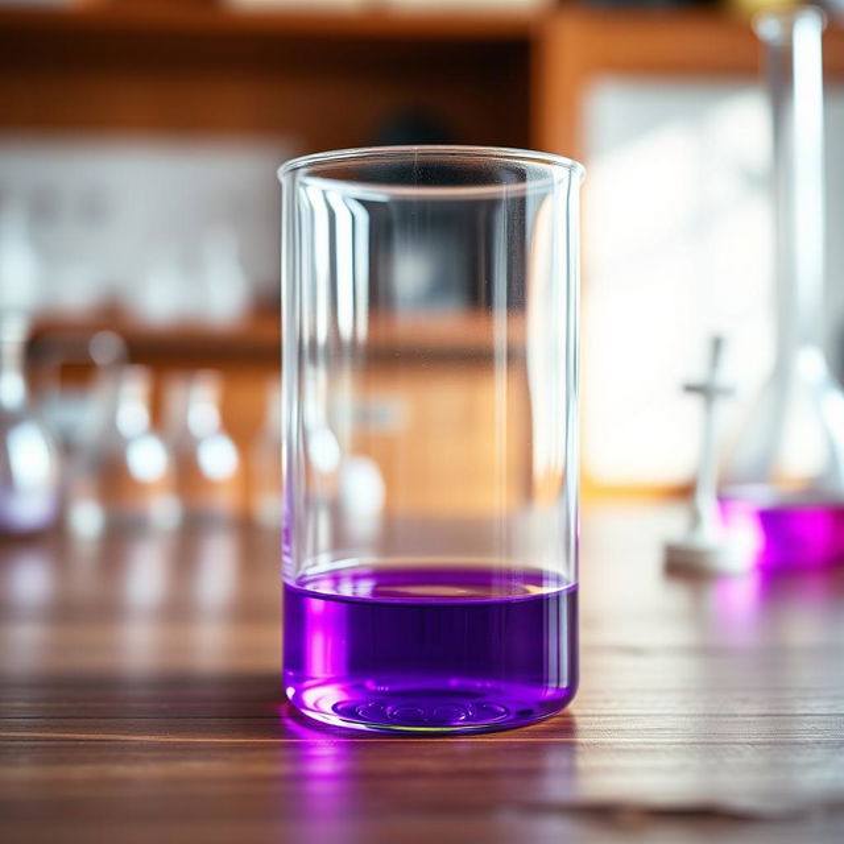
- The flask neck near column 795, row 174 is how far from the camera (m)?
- Approx. 0.654 metres.
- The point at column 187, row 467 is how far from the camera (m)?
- Approx. 0.852 metres.
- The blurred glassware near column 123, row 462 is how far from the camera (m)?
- Approx. 0.808 metres.
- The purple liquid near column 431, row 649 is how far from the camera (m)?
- Approx. 0.380 metres.
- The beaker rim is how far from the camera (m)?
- Approx. 0.381 metres.
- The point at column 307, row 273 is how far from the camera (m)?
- Approx. 0.406 metres.
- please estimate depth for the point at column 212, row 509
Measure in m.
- Approx. 0.842 metres.
